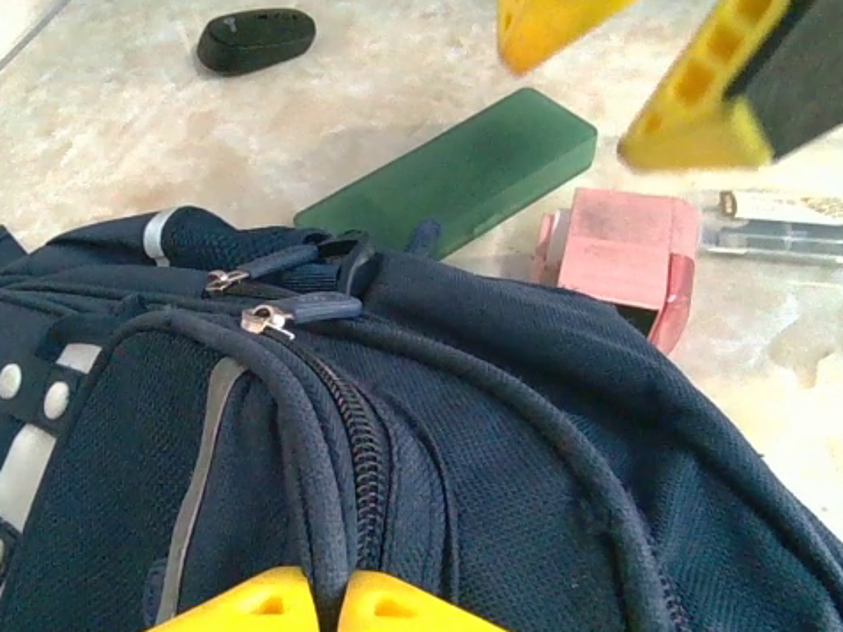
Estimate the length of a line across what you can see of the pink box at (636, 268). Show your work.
True size: about 8.0 cm
Edge pixels: (536, 249), (694, 280)
Size in the image = sqrt((694 - 536)^2 + (280 - 249)^2) = 161 px
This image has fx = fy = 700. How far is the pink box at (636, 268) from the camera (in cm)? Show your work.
Distance from the camera = focal length * true size / size in the image = 700 * 8.0 / 161 = 34.8 cm
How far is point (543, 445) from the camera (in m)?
0.135
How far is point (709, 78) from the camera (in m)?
0.191
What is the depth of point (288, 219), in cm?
46.0
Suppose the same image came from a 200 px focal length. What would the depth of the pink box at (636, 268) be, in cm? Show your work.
Distance from the camera = focal length * true size / size in the image = 200 * 8.0 / 161 = 9.9 cm
